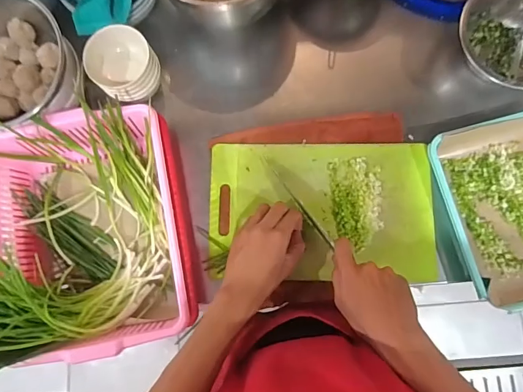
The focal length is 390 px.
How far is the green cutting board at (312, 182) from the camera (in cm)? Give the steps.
Edges: (209, 212), (433, 212)
Physical span ≈ 33.2 cm
Apparent span = 433 - 209 = 224 px
Distance from the camera = focal length * physical span / apparent span = 390 * 33.2 / 224 = 57.8 cm
